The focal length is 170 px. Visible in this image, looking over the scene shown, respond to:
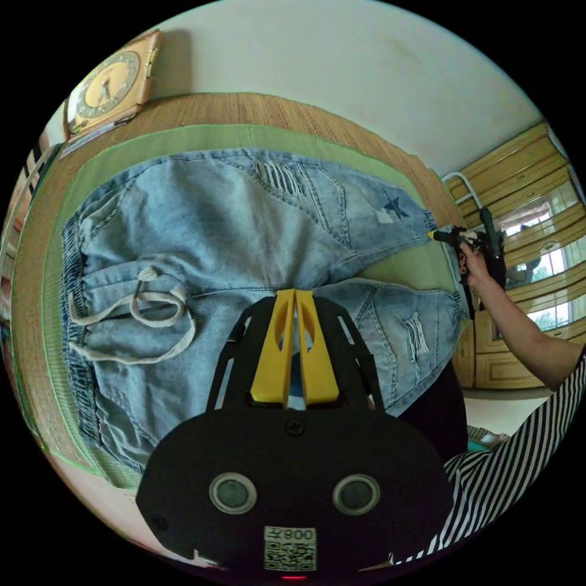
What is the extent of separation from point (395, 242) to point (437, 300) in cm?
24.5

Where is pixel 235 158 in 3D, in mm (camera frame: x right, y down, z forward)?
(-124, -288, 266)

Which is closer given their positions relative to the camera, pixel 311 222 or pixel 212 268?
pixel 212 268

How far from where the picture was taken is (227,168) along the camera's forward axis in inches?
9.88

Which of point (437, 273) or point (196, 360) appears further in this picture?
point (437, 273)

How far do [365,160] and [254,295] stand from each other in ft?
2.164

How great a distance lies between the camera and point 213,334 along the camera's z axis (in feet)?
0.665

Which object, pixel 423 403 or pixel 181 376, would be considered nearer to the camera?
pixel 181 376

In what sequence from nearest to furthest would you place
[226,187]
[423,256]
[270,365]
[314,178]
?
[270,365]
[226,187]
[314,178]
[423,256]

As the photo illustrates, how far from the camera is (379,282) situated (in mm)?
328

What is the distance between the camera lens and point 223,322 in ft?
0.684

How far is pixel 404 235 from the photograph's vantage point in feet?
1.487

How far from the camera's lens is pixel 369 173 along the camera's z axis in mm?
464

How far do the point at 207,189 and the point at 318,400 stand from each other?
31.8 cm

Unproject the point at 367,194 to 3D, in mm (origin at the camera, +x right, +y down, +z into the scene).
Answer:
(206, -305, 416)

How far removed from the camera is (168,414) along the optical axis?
160 millimetres

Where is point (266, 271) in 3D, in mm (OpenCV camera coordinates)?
(-43, -40, 241)

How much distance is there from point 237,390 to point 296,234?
0.885ft

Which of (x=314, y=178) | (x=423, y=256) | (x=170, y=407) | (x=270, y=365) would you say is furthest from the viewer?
(x=423, y=256)

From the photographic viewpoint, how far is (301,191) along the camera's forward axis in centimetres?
31.8

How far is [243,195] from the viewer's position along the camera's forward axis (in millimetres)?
248

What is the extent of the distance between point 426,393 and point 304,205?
61.6cm

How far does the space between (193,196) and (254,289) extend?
7.18 inches
